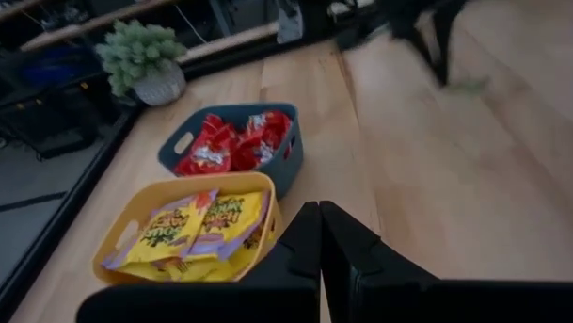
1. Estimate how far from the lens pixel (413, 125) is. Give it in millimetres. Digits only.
337
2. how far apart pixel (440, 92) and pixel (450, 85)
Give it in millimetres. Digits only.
18
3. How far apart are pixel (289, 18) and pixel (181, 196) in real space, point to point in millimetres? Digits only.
485
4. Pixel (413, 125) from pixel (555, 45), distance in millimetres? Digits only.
210
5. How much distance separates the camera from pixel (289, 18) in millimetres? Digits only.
635
